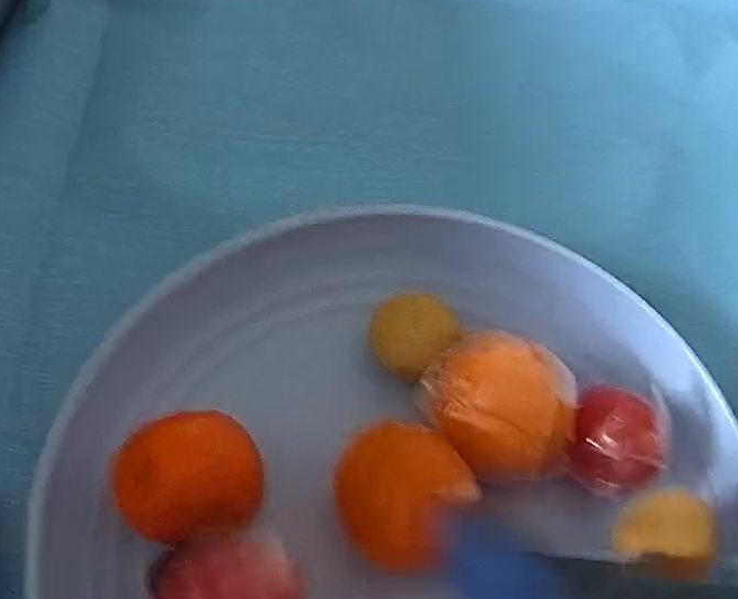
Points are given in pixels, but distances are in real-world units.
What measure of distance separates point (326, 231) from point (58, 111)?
0.385 feet

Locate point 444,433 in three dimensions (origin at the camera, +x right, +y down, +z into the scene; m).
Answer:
(0.020, 0.034, 0.209)

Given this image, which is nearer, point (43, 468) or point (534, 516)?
point (43, 468)

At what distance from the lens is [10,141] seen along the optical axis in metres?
0.27

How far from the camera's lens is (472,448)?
20.7 centimetres

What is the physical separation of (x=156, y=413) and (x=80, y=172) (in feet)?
0.34

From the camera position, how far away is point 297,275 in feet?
0.76

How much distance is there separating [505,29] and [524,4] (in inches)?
0.83

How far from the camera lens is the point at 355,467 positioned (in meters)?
0.20

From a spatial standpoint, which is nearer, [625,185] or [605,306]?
[605,306]

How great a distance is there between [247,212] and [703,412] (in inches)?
6.12

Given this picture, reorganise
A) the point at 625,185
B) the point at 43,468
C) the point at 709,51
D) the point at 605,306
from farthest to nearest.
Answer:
the point at 709,51
the point at 625,185
the point at 605,306
the point at 43,468

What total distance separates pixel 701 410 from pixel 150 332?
15.8cm

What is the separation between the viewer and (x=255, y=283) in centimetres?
22.6

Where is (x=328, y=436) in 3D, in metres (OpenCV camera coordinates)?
(-0.011, 0.037, 0.222)

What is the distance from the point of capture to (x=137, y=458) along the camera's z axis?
0.608 feet

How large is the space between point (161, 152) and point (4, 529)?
0.459 ft

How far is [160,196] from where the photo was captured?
26.2 cm

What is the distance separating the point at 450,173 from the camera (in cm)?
28.6

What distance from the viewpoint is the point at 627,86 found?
324 mm

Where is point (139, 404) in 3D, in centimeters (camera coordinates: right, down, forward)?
(-5.8, 2.7, 20.3)

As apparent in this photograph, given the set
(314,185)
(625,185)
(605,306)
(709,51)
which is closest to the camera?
(605,306)
